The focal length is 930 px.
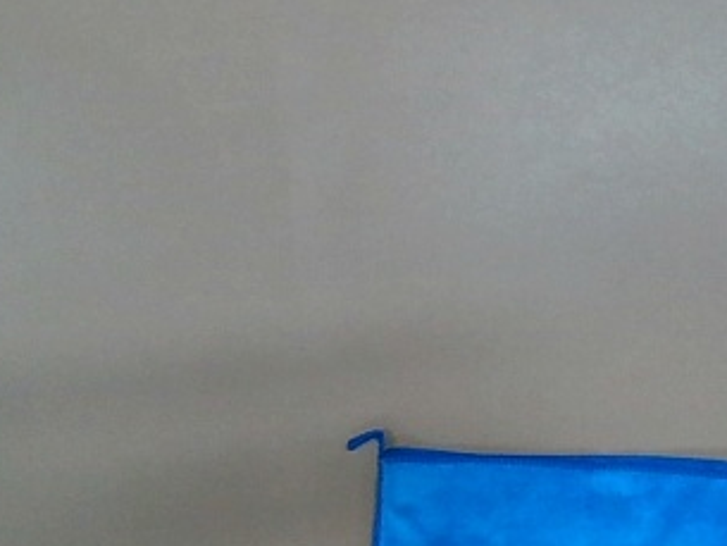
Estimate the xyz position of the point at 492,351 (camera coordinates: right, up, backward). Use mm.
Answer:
(88, -53, -621)

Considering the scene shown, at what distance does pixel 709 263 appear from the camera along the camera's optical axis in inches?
23.36

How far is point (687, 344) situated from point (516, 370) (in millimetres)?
118

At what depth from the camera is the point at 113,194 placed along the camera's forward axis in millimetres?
651

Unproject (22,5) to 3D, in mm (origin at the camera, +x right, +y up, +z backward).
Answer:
(-223, 178, -649)

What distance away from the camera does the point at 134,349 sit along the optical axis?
25.94 inches

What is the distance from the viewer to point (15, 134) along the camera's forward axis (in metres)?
0.66

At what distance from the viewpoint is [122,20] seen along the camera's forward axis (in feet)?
2.10

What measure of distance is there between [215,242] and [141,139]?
0.08 m

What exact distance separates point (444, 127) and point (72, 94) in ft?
0.82

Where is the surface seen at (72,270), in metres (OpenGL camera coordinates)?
(-0.194, 0.002, -0.660)

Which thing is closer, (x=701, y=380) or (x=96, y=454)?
(x=701, y=380)

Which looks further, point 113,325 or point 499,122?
point 113,325

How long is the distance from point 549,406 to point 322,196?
0.21 m

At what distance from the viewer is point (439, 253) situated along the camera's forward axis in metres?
0.62

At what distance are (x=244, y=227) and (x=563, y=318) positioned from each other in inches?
8.80

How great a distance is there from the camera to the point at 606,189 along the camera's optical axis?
600 mm

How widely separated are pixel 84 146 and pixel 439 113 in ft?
0.79

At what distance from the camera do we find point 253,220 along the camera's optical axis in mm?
638

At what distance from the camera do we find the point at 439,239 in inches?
24.40

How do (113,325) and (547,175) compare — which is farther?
(113,325)
